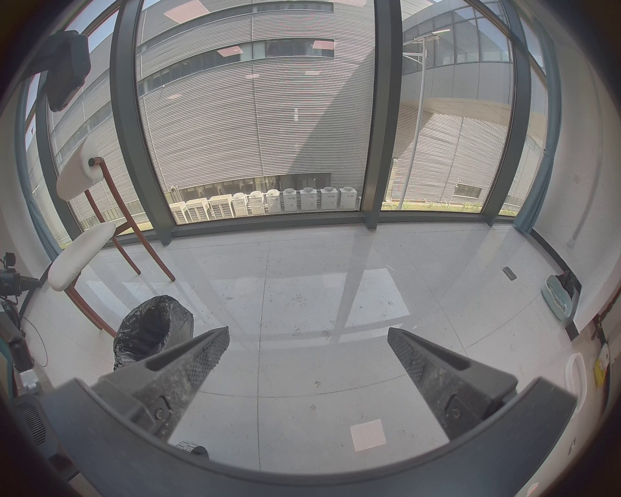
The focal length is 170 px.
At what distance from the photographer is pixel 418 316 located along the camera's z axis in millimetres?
610

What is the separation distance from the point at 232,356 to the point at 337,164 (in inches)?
44.49

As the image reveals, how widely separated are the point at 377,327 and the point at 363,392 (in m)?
0.250

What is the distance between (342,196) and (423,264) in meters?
0.679

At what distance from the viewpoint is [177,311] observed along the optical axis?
40.2 centimetres

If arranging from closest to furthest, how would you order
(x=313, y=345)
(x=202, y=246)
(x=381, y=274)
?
(x=313, y=345), (x=381, y=274), (x=202, y=246)

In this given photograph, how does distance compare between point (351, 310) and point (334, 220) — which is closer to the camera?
point (351, 310)

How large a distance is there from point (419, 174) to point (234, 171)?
1.274 meters

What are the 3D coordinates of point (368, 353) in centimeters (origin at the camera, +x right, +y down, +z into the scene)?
(20.9, 37.2, 51.9)

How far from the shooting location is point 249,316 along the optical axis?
64.0 centimetres

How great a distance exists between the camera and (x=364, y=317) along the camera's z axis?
24.93 inches

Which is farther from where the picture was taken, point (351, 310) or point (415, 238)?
point (415, 238)

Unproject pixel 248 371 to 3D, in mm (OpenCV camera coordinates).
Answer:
(-209, 419, 478)

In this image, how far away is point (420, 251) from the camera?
0.924m

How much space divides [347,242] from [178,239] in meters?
1.209

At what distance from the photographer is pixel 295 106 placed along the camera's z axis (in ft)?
2.430

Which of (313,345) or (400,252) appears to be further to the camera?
(400,252)

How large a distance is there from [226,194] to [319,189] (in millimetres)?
616

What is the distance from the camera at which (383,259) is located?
2.870 feet

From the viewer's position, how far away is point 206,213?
1065 mm

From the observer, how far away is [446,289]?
2.286 feet

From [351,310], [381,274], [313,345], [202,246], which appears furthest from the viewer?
[202,246]

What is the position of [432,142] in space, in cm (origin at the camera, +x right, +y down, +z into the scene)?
(85.1, -74.4, 87.0)
